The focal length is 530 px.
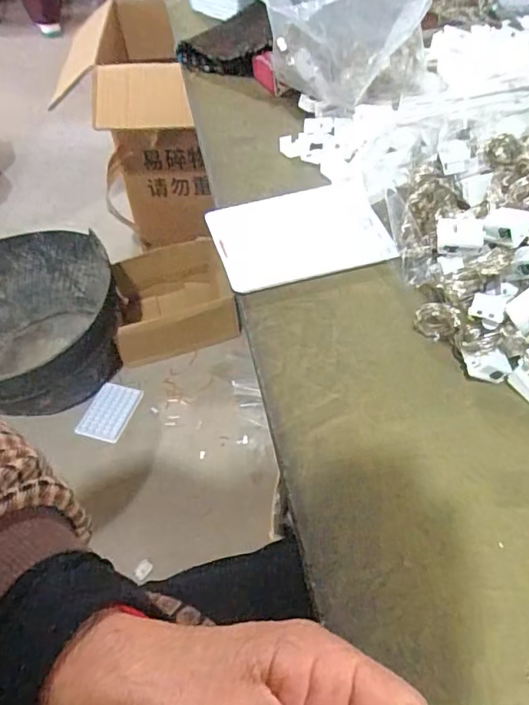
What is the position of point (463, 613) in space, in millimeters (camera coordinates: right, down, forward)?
(92, 120, 246)

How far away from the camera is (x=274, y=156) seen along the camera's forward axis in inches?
19.00

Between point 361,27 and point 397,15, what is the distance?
32 mm

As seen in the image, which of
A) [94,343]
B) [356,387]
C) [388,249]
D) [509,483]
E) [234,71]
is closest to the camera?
[509,483]

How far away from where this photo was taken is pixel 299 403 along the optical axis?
0.32 metres

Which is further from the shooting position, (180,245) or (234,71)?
(180,245)

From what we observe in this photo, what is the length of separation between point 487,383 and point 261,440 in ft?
2.62

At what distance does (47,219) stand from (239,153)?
129.2 centimetres

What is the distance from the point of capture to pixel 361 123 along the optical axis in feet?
1.58

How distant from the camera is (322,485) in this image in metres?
0.29

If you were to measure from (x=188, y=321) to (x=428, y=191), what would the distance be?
0.84m

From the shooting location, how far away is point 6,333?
1.25m

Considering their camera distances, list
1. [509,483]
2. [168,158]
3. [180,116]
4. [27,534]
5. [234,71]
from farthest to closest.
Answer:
[168,158] > [180,116] > [234,71] > [509,483] > [27,534]

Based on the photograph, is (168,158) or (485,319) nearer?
(485,319)

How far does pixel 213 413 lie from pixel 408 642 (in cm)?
91.6

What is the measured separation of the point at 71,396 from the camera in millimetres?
1112

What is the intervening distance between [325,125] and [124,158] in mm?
837

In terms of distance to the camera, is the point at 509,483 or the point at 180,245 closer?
the point at 509,483

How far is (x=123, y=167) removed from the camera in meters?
1.24

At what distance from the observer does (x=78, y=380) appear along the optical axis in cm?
110.3

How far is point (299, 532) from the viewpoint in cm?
27.0

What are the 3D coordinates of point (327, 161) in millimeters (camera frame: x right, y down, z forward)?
(58, -177, 474)

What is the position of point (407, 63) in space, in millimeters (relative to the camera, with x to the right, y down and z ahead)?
(137, -278, 480)
